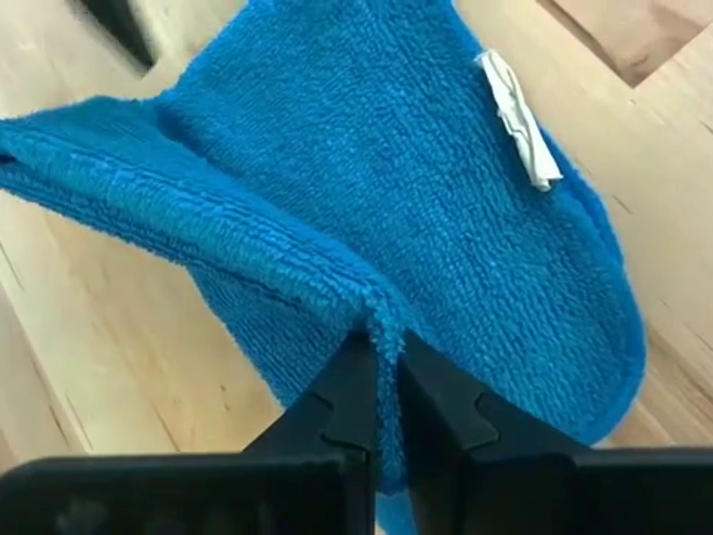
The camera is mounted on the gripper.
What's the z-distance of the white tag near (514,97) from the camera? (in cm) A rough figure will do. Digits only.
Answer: 12
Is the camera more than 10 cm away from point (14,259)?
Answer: yes
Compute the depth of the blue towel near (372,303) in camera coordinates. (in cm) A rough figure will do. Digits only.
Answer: 10
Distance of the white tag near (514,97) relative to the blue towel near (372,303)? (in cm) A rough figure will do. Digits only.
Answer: 6
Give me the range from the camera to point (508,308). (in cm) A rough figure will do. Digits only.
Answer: 12
